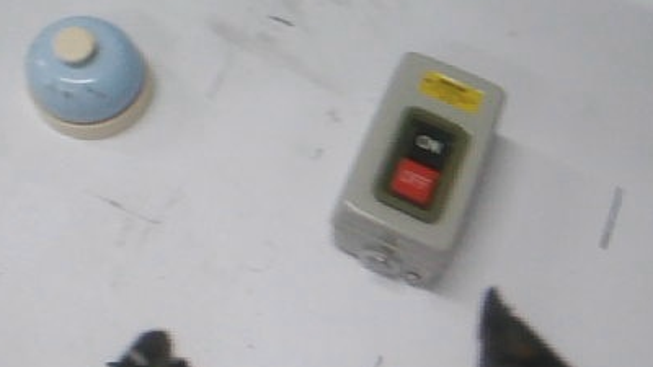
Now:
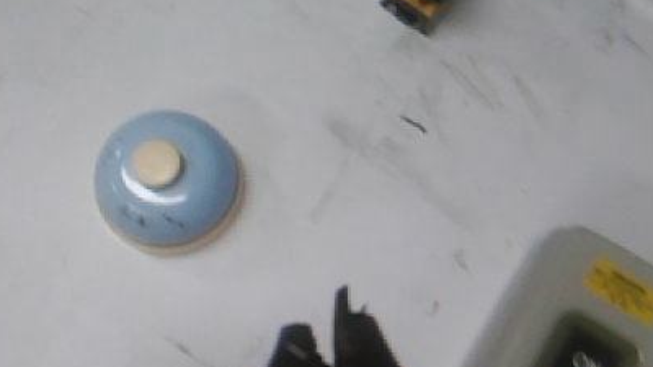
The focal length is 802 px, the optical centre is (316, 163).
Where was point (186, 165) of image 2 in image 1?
[99, 47]
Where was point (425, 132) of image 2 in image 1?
[292, 26]
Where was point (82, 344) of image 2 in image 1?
[27, 212]
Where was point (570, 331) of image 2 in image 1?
[411, 121]
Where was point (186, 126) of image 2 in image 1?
[95, 23]
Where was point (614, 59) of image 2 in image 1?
out of view
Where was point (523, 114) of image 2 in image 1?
[366, 7]
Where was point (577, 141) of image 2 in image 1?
[410, 21]
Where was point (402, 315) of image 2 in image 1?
[291, 160]
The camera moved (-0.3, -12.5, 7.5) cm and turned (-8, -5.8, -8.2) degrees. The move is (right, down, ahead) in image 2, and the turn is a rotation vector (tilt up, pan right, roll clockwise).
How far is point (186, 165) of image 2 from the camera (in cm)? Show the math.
Same point in image 1: (99, 47)
Lens distortion: small
Corrected for the turn = (99, 47) rotated by (8, 5.8, 8.2) degrees = (205, -91)
Parallax in y = -91 - 165 = -256 px
Pixels from centre = -91 - 163 = -254 px
Depth = (focal length * move down - pixels from centre * move ahead) / parallax = (802 * (-12.5) - (-254) * 7.5) / (-256) = (-10025 - (-1905)) / (-256) = -8120 / (-256) = 31.7 cm
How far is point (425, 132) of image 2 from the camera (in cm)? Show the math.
Same point in image 1: (292, 26)
Lens distortion: small
Corrected for the turn = (292, 26) rotated by (8, 5.8, 8.2) degrees = (403, -89)
Parallax in y = -89 - 132 = -221 px
Pixels from centre = -89 - 163 = -252 px
Depth = (focal length * move down - pixels from centre * move ahead) / parallax = (802 * (-12.5) - (-252) * 7.5) / (-221) = (-10025 - (-1890)) / (-221) = -8135 / (-221) = 36.8 cm
